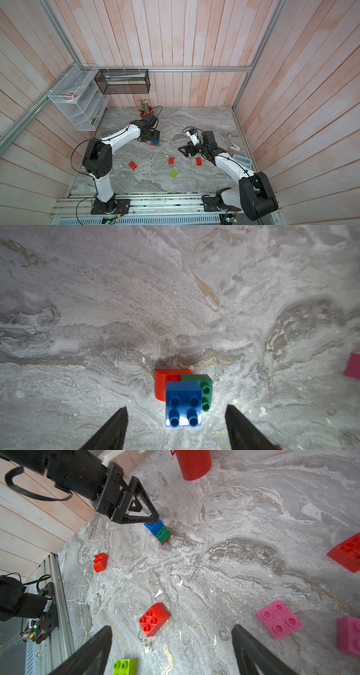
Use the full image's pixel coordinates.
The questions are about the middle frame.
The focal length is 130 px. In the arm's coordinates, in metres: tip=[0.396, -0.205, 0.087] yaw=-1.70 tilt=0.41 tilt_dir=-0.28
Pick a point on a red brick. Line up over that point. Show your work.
Red brick: pixel (160, 385)
Where the gripper would land: (175, 403)
Offset right in the image ≈ -0.015 m
Offset up in the image ≈ -0.001 m
Image right, in the arm's axes = (cos(yaw), sin(yaw)) = (cos(-1.70), sin(-1.70)) = (-0.129, -0.992)
Image up, in the arm's axes = (-sin(yaw), cos(yaw)) = (0.992, -0.129)
Move = offset right * image right + offset up * image up = -0.015 * (-0.129, -0.992) + (-0.001) * (0.992, -0.129) = (0.001, 0.015) m
Target = tip + move = (0.396, -0.205) + (0.001, 0.015) = (0.397, -0.190) m
Length of the move = sqrt(0.001^2 + 0.015^2) = 0.015 m
Lined up before the move (within 0.02 m)? 0.015 < 0.02, so yes
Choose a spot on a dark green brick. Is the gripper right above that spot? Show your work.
Dark green brick: pixel (206, 390)
Where the gripper would land: (175, 403)
Offset right in the image ≈ 0.032 m
Offset up in the image ≈ -0.001 m
Image right, in the arm's axes = (cos(yaw), sin(yaw)) = (cos(-1.70), sin(-1.70)) = (-0.129, -0.992)
Image up, in the arm's axes = (-sin(yaw), cos(yaw)) = (0.992, -0.129)
Move = offset right * image right + offset up * image up = 0.032 * (-0.129, -0.992) + (-0.001) * (0.992, -0.129) = (-0.005, -0.032) m
Target = tip + move = (0.396, -0.205) + (-0.005, -0.032) = (0.391, -0.237) m
Length of the move = sqrt((-0.005)^2 + (-0.032)^2) = 0.032 m
Lined up (within 0.02 m)? 0.032 >= 0.02, so no
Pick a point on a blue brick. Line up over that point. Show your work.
Blue brick: pixel (183, 403)
Where the gripper would land: (175, 403)
Offset right in the image ≈ 0.006 m
Offset up in the image ≈ -0.002 m
Image right, in the arm's axes = (cos(yaw), sin(yaw)) = (cos(-1.70), sin(-1.70)) = (-0.129, -0.992)
Image up, in the arm's axes = (-sin(yaw), cos(yaw)) = (0.992, -0.129)
Move = offset right * image right + offset up * image up = 0.006 * (-0.129, -0.992) + (-0.002) * (0.992, -0.129) = (-0.003, -0.006) m
Target = tip + move = (0.396, -0.205) + (-0.003, -0.006) = (0.393, -0.211) m
Length of the move = sqrt((-0.003)^2 + (-0.006)^2) = 0.007 m
Lined up before the move (within 0.02 m)? 0.007 < 0.02, so yes
